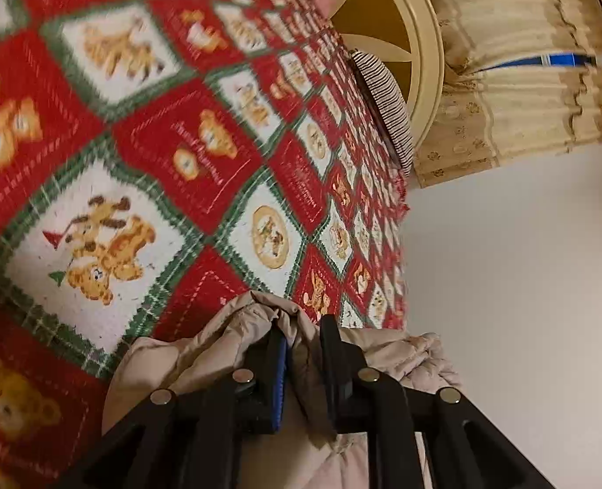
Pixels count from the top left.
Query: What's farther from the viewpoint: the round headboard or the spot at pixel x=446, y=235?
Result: The spot at pixel x=446, y=235.
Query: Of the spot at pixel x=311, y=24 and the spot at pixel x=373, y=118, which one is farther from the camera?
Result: The spot at pixel x=373, y=118.
